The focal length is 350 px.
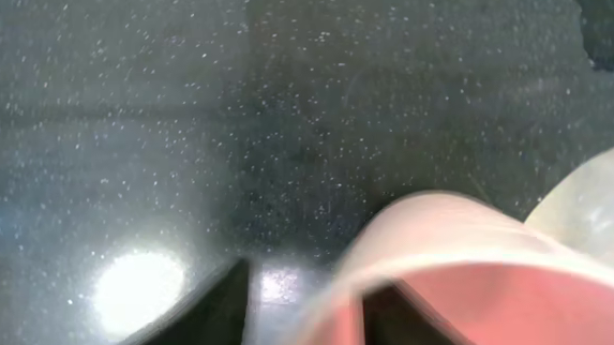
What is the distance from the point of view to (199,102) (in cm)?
12.6

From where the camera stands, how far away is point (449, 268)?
138mm

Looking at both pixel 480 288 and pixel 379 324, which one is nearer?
pixel 379 324

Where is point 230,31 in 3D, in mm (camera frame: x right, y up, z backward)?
(-28, 51, -125)

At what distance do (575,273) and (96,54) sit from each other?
0.205 m

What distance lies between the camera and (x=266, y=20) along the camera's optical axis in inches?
4.98

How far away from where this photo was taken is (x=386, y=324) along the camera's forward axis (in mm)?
68

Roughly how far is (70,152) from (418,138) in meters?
0.132

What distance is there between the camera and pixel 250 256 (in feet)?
0.446

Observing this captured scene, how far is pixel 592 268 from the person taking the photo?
5.94 inches

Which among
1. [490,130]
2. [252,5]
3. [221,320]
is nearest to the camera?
[221,320]

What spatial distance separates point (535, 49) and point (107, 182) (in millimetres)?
178

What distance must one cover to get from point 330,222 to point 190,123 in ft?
0.217

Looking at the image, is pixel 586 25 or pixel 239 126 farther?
pixel 586 25

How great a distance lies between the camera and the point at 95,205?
123mm

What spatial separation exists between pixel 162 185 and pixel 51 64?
2.18 inches

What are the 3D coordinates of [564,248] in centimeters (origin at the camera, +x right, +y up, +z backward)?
(10.8, -3.2, -15.1)

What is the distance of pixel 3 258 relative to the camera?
0.119 m

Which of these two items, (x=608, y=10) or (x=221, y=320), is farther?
(x=608, y=10)

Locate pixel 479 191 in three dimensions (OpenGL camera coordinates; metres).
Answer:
(0.073, -0.008, -0.151)

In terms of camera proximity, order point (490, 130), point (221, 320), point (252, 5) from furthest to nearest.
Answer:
point (490, 130)
point (252, 5)
point (221, 320)

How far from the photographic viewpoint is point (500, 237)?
0.467 ft

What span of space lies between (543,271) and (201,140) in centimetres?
14.7
